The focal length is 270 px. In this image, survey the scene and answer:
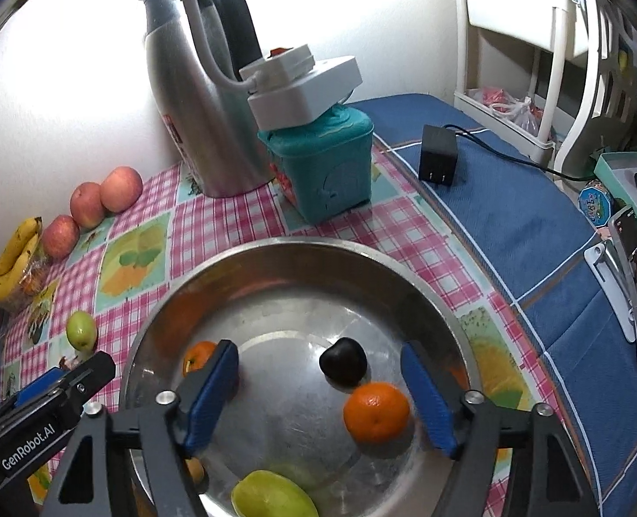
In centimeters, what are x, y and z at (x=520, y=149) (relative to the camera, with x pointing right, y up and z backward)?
(33.1, 18.6, -32.3)

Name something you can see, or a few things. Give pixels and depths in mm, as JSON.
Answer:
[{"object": "yellow-green fruit", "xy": [273, 502], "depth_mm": 91}, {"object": "dark plum", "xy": [343, 361], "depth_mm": 147}, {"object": "wide stainless-steel bowl", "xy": [411, 275], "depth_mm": 158}]

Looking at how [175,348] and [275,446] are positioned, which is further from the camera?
[175,348]

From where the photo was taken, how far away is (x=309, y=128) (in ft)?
0.596

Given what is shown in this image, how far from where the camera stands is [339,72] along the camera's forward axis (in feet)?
0.593

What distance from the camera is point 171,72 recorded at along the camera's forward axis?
0.586ft

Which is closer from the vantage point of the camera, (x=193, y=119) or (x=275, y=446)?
(x=275, y=446)

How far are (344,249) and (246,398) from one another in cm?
12.3

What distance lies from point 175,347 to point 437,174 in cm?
28.5

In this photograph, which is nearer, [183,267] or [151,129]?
[183,267]

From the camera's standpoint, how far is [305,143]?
17.6 centimetres

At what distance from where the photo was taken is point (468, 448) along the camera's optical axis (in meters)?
0.046

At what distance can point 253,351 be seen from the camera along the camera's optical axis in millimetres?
180

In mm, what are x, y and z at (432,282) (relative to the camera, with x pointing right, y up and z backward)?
(87, -18, -190)

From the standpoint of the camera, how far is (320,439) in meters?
0.138

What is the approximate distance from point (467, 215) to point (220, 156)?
252 mm

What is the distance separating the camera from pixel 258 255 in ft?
0.634

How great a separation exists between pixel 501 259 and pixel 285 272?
180mm
